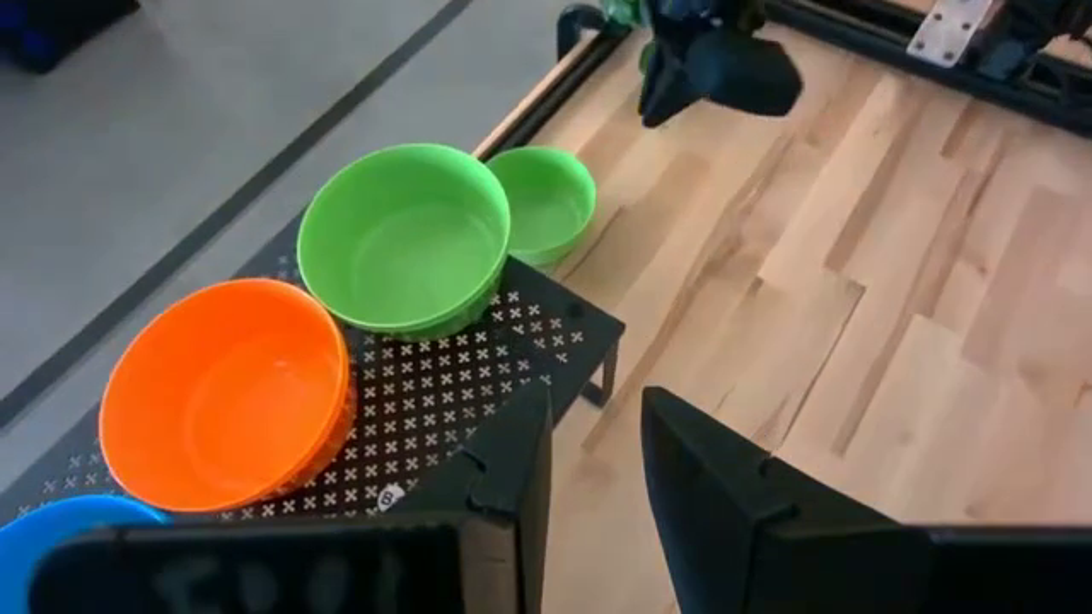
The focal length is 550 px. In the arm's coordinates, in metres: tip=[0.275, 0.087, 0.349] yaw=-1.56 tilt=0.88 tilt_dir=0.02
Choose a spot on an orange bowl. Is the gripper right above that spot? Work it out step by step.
Orange bowl: at (229, 408)
Spot straight below the gripper: (574, 575)
Gap right in the picture: about -0.195 m
Gap up in the picture: about 0.071 m
Picture right, in the arm's axes = (cos(yaw), sin(yaw)) = (cos(-1.56), sin(-1.56)) = (0.011, -1.000)
Picture up, in the arm's axes = (-sin(yaw), cos(yaw)) = (1.000, 0.011)
Move = gap right * picture right + gap up * picture up = -0.195 * (0.011, -1.000) + 0.071 * (1.000, 0.011) = (0.069, 0.196) m
Goal = tip + move = (0.275, 0.087) + (0.069, 0.196) = (0.344, 0.283) m
Length of the move = sqrt(0.069^2 + 0.196^2) = 0.208 m
Lined up (within 0.02 m)? 0.208 >= 0.02, so no
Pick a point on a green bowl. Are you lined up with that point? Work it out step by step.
Green bowl: at (406, 220)
Spot straight below the gripper: (574, 575)
Gap right in the picture: about -0.106 m
Gap up in the picture: about 0.191 m
Picture right, in the arm's axes = (cos(yaw), sin(yaw)) = (cos(-1.56), sin(-1.56)) = (0.011, -1.000)
Picture up, in the arm's axes = (-sin(yaw), cos(yaw)) = (1.000, 0.011)
Move = gap right * picture right + gap up * picture up = -0.106 * (0.011, -1.000) + 0.191 * (1.000, 0.011) = (0.190, 0.108) m
Goal = tip + move = (0.275, 0.087) + (0.190, 0.108) = (0.465, 0.195) m
Length of the move = sqrt(0.190^2 + 0.108^2) = 0.219 m
Lined up (within 0.02 m)? 0.219 >= 0.02, so no
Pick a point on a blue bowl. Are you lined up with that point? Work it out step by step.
Blue bowl: at (77, 514)
Spot straight below the gripper: (574, 575)
Gap right in the picture: about -0.228 m
Gap up in the picture: about 0.008 m
Picture right, in the arm's axes = (cos(yaw), sin(yaw)) = (cos(-1.56), sin(-1.56)) = (0.011, -1.000)
Picture up, in the arm's axes = (-sin(yaw), cos(yaw)) = (1.000, 0.011)
Move = gap right * picture right + gap up * picture up = -0.228 * (0.011, -1.000) + 0.008 * (1.000, 0.011) = (0.005, 0.228) m
Goal = tip + move = (0.275, 0.087) + (0.005, 0.228) = (0.280, 0.315) m
Length of the move = sqrt(0.005^2 + 0.228^2) = 0.228 m
Lined up (within 0.02 m)? 0.228 >= 0.02, so no
